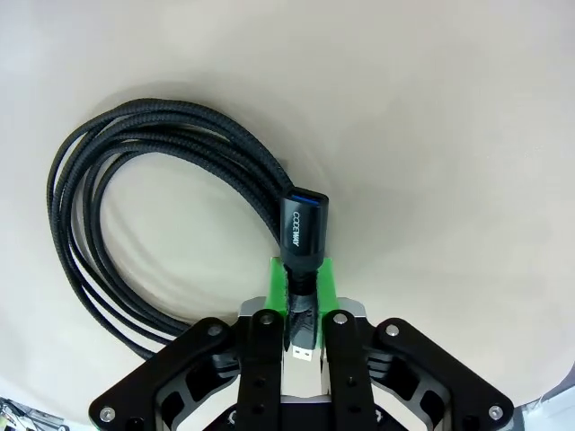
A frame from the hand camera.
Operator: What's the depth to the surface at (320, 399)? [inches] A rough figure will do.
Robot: The distance from the camera to the surface at (320, 399) is 3 in.
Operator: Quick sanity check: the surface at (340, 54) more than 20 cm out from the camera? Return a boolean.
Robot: false
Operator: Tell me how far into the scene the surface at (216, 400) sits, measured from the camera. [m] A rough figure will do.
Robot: From where the picture was taken, the surface at (216, 400) is about 0.24 m away.
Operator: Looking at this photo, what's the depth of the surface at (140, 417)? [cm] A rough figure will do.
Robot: The surface at (140, 417) has a depth from the camera of 7 cm.
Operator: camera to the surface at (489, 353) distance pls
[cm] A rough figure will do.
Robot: The z-distance from the camera to the surface at (489, 353) is 18 cm.
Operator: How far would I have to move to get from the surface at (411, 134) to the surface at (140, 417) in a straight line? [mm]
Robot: Going straight from the surface at (411, 134) to the surface at (140, 417) covers 135 mm.
